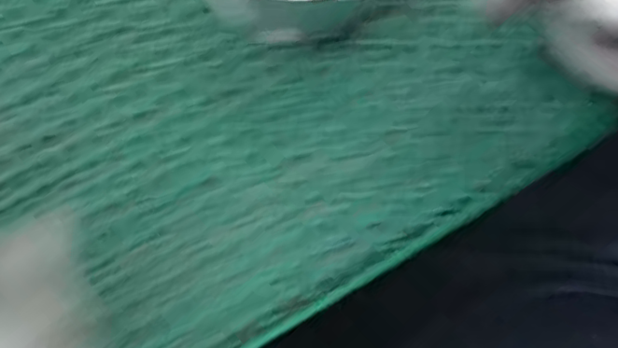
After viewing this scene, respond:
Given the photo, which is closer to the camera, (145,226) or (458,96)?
(145,226)

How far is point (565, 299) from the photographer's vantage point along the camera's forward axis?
0.43m

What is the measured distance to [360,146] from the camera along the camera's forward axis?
28.0 cm

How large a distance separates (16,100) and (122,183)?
0.204ft

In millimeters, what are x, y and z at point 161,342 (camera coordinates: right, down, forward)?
(-61, 69, 250)

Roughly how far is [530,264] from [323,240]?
0.827ft

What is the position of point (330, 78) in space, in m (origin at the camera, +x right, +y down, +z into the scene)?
(0.009, -0.044, 0.282)

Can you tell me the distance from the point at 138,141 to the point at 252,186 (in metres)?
0.06

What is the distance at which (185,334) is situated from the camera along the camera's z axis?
253 millimetres

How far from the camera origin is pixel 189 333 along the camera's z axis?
0.833ft

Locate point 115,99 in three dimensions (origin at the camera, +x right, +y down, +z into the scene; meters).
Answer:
(-0.088, -0.034, 0.267)

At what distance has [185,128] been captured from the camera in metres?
0.27

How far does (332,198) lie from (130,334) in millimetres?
103

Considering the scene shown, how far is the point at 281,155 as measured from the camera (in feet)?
0.90

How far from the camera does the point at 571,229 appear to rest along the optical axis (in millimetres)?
483

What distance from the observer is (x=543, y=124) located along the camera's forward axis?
293 millimetres

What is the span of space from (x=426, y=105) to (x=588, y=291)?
0.23 meters

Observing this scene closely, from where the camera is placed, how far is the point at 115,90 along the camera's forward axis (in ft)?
0.88

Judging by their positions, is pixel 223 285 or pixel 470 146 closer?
pixel 223 285
